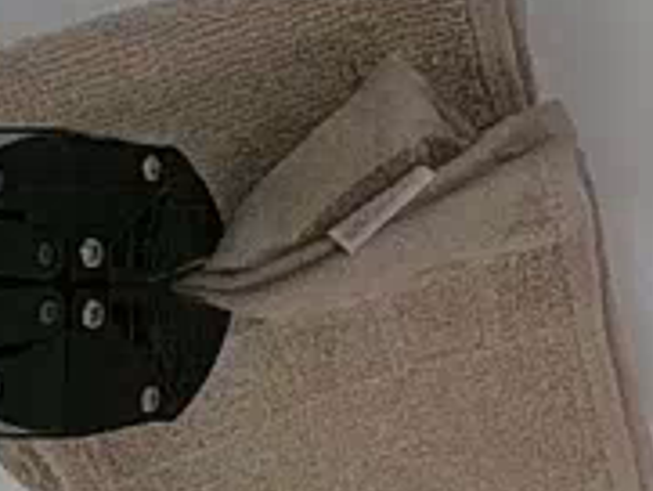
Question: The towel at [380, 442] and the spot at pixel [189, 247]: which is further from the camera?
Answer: the towel at [380, 442]

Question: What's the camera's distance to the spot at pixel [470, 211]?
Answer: 20.2 cm

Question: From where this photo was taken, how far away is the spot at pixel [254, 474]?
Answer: 24.7 cm

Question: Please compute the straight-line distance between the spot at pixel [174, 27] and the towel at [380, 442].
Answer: 13.1 cm

